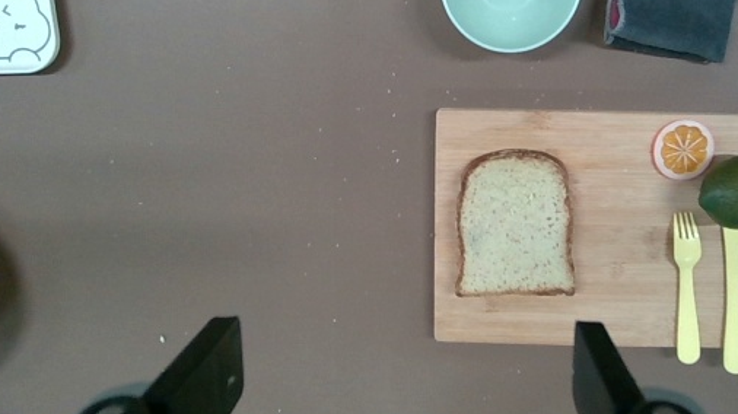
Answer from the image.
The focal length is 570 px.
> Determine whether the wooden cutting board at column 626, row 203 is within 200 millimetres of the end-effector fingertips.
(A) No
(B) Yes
A
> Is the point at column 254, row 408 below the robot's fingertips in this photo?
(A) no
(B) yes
B
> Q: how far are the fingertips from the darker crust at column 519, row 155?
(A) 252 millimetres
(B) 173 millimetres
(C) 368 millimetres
C
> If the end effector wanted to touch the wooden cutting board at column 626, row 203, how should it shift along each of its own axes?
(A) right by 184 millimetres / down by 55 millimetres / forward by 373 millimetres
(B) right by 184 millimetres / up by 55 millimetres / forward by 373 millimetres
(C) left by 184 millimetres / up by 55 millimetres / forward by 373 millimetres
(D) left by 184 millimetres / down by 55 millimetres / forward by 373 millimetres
A
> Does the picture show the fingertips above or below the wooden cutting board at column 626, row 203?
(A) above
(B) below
B
